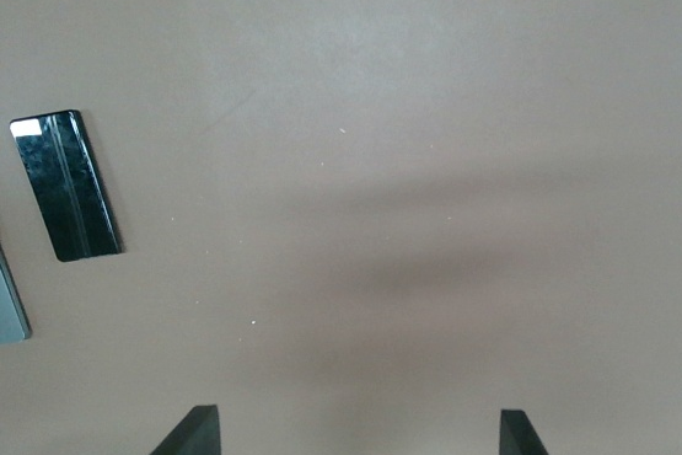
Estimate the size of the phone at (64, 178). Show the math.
Actual size ~ 15.7 cm
Edge pixels: (43, 114), (90, 256)
Apparent size = sqrt((90 - 43)**2 + (256 - 114)**2) = 150 px
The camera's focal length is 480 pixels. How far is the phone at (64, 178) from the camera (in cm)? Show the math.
Depth = focal length * actual size / apparent size = 480 * 15.7 / 150 = 50.2 cm
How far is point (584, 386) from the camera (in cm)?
58.2
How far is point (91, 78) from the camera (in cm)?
48.7
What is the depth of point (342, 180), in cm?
51.5
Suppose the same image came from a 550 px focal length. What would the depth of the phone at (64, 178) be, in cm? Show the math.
Depth = focal length * actual size / apparent size = 550 * 15.7 / 150 = 57.6 cm
